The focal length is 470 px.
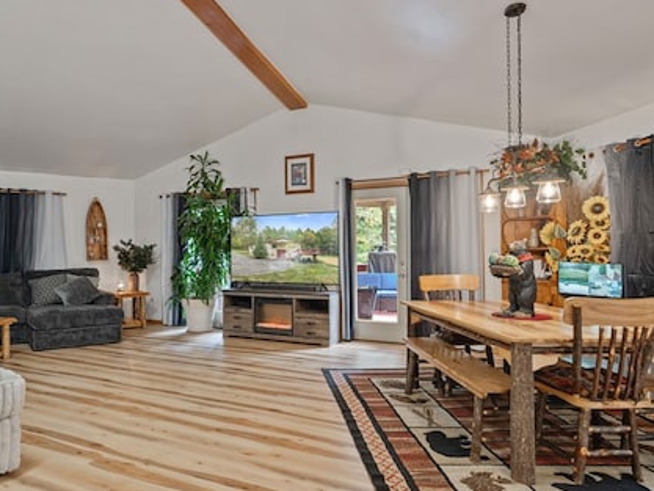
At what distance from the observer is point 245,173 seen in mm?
6238

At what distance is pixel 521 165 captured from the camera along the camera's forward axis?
115 inches

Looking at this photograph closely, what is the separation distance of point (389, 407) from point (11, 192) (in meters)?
5.26

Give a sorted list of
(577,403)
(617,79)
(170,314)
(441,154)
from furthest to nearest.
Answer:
1. (170,314)
2. (441,154)
3. (617,79)
4. (577,403)

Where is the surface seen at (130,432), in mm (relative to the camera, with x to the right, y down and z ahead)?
(-1217, 1157, 2750)

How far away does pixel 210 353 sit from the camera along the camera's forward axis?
4.94 m

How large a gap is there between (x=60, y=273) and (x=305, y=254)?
313 cm

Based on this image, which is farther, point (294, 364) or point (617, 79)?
point (294, 364)

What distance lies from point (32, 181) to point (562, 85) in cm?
604

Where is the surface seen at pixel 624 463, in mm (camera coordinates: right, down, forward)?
(1518, 1134, 2680)

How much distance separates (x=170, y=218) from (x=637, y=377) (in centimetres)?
559

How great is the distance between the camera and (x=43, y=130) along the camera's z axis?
15.6ft

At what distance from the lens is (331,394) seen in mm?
3666

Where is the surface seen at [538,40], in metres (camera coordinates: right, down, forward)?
(1.30, -1.29, 3.17)

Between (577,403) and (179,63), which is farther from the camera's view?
(179,63)

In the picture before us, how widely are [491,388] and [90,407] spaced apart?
103 inches

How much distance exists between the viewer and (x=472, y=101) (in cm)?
454

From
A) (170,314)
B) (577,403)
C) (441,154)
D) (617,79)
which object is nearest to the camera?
(577,403)

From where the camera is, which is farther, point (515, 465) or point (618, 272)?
point (618, 272)

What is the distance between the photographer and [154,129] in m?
5.44

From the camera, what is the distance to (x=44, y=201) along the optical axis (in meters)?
5.82

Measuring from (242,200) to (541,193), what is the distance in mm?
3988

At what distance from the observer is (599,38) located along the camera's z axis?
121 inches
